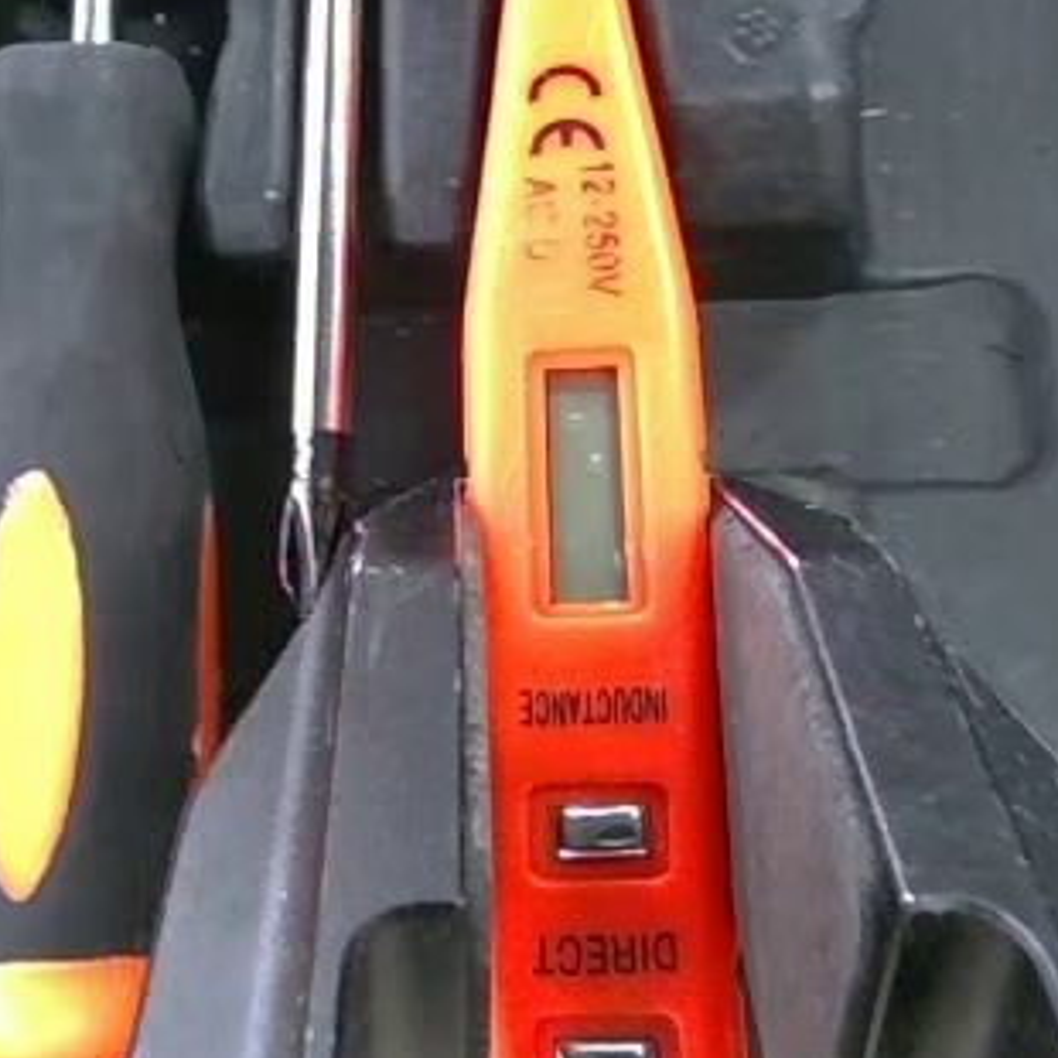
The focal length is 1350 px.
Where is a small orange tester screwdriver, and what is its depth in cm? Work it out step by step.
Position in the image: (578, 489)
Edges: (470, 431), (705, 424)
Size in pixels = √((705 - 470)² + (431 - 424)²) = 235 px
Real size ≈ 1.6 cm
Distance = focal length × real size / size in pixels = 1350 × 1.6 / 235 = 9.2 cm
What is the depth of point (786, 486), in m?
0.118
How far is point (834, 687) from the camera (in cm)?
6.9
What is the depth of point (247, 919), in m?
0.059
